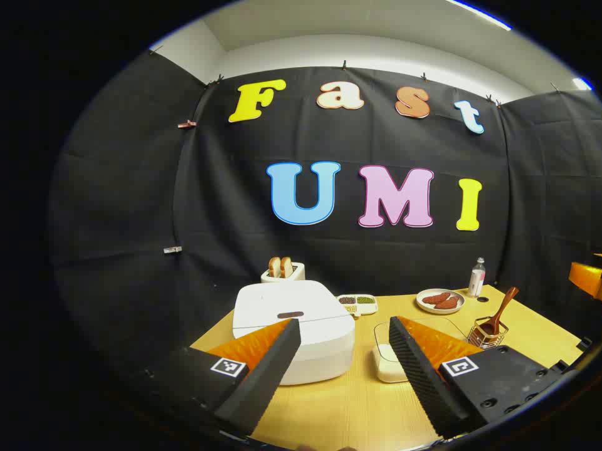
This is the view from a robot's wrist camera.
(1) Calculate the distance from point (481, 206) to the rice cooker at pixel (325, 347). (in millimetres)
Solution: I get 967 millimetres.
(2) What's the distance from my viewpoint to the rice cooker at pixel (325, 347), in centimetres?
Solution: The rice cooker at pixel (325, 347) sits about 27.4 centimetres away.
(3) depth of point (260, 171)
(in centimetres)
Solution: Maybe 90.2 centimetres.
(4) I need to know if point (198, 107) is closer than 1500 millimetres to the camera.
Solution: yes
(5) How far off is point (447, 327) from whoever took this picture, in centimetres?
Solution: Its depth is about 42.9 centimetres.
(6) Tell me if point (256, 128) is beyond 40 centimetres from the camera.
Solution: yes
